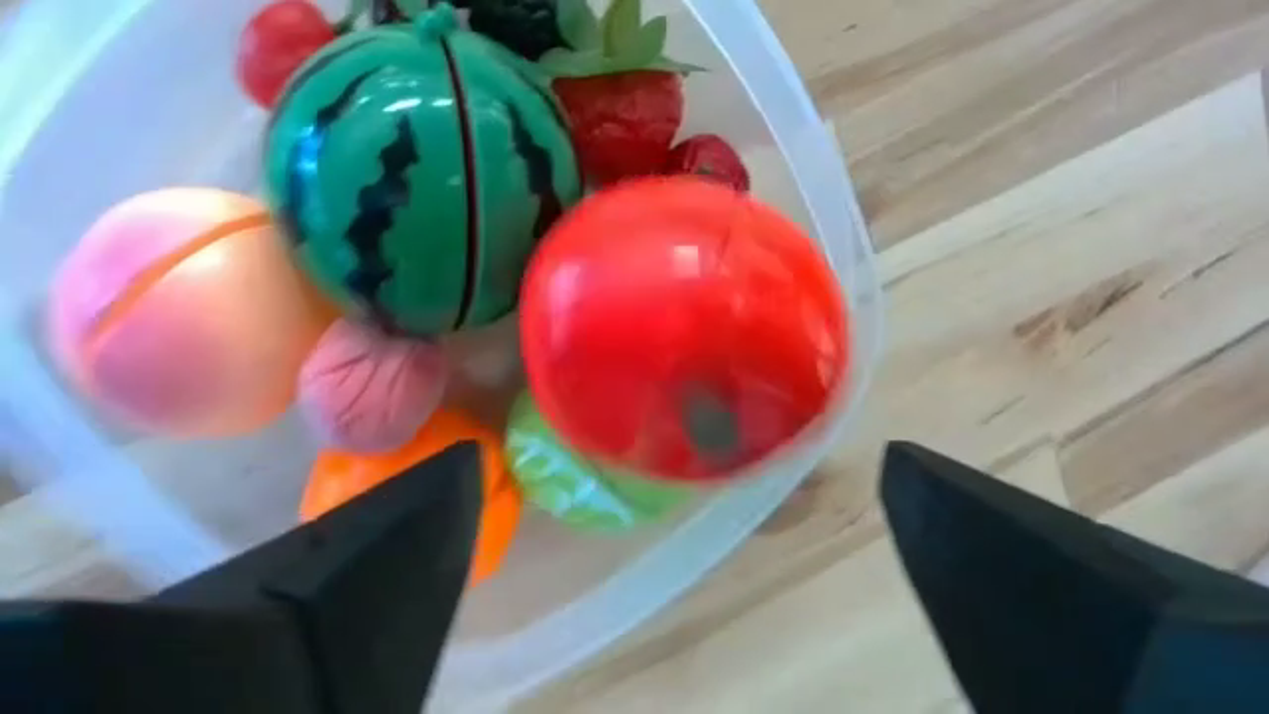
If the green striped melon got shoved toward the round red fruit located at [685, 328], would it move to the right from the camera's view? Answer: yes
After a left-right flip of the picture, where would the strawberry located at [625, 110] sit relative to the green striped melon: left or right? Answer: left
